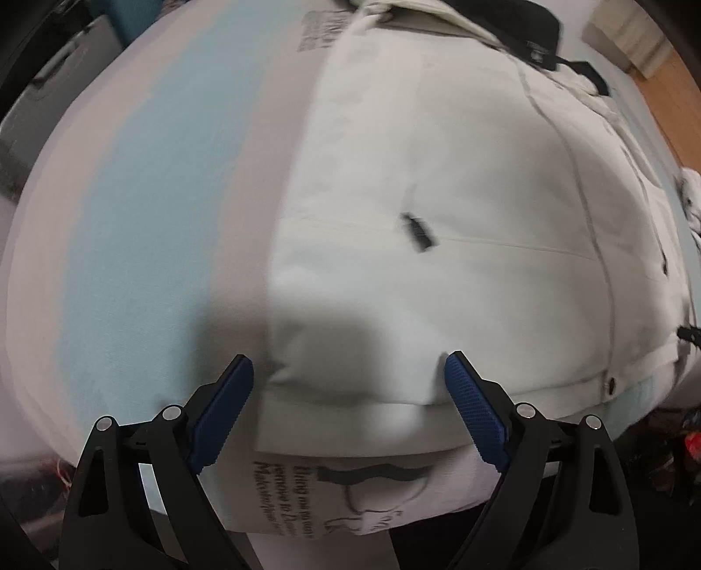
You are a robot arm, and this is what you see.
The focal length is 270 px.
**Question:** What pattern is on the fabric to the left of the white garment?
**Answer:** wide blue and pinkish stripes

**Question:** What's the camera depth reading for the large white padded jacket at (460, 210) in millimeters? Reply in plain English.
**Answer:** The camera is separated from the large white padded jacket at (460, 210) by 148 mm.

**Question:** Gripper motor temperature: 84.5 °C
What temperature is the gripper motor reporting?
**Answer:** 84.5 °C

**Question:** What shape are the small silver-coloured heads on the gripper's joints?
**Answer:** round

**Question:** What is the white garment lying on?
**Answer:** a striped, printed fabric cover

